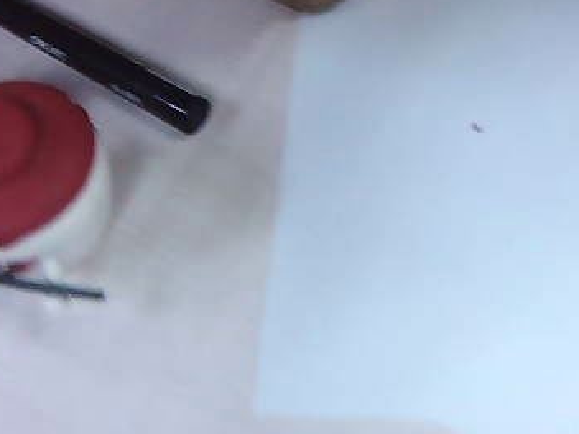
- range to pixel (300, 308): 0.303 m
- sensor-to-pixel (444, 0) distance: 0.360 m
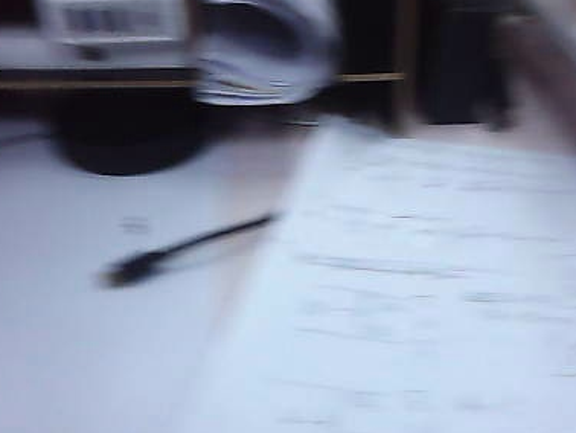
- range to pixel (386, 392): 0.279 m
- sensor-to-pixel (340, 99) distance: 0.507 m
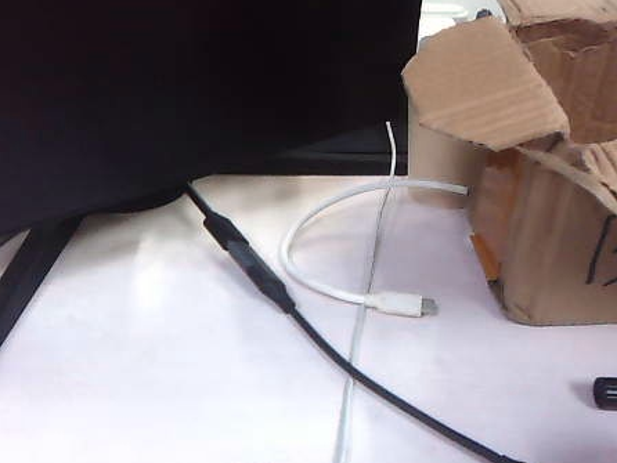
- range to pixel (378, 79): 0.415 m
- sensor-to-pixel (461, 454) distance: 0.274 m
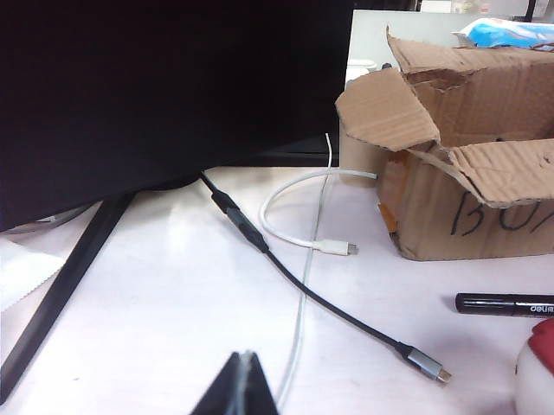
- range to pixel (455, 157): 0.251 m
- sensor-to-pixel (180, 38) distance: 0.299 m
